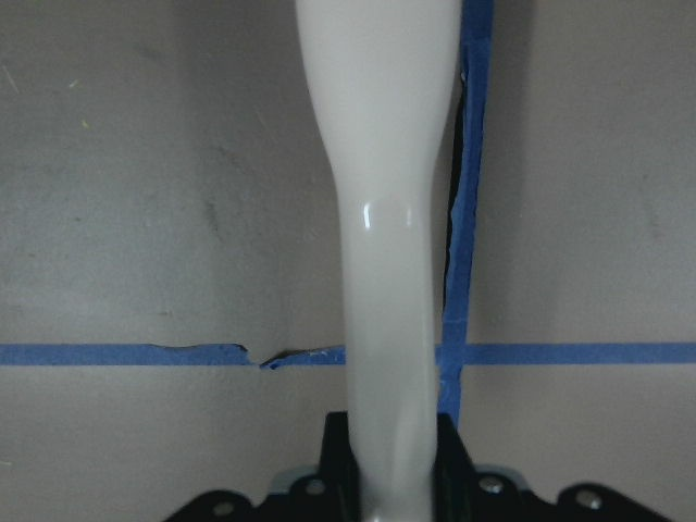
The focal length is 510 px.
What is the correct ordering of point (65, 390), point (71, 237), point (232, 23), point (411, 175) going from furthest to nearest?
point (65, 390)
point (71, 237)
point (232, 23)
point (411, 175)

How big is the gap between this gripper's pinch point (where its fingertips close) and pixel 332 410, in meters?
0.06

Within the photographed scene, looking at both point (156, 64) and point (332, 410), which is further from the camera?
point (332, 410)

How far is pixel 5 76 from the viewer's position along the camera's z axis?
16.9 centimetres

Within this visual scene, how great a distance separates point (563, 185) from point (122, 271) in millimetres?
168

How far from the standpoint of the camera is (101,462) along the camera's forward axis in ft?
0.74

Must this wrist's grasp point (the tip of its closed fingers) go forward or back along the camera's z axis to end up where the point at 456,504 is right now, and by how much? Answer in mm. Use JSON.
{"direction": "back", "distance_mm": 41}

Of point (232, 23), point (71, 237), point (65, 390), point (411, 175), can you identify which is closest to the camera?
point (411, 175)

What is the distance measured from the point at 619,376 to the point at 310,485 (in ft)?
0.52

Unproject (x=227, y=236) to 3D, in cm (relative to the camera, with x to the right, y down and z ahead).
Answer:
(-4.6, -1.0, 18.9)

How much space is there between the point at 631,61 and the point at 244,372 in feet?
0.60

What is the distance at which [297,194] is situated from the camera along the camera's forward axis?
18.4 centimetres

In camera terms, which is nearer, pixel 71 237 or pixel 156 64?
pixel 156 64

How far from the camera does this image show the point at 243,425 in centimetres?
22.0

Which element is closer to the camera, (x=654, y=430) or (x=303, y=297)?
(x=303, y=297)

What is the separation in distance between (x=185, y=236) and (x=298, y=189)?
0.153 feet

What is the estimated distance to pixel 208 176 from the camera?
18.1cm

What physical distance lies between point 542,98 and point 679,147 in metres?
0.05

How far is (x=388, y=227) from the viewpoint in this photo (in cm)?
12.0

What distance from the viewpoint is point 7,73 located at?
169mm

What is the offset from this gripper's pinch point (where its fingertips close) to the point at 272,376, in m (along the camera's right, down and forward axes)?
(-0.044, -0.010, 0.051)

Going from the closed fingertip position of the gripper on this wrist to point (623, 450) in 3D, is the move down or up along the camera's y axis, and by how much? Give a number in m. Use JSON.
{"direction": "down", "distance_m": 0.026}

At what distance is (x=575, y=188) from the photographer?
18.3 cm

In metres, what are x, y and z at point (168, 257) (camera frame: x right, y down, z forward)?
(-0.069, -0.002, 0.192)

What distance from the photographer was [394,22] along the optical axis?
0.11 metres

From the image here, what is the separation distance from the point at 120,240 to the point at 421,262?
0.406 ft

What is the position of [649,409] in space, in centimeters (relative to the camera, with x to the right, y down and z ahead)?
(13.0, 6.3, 21.7)
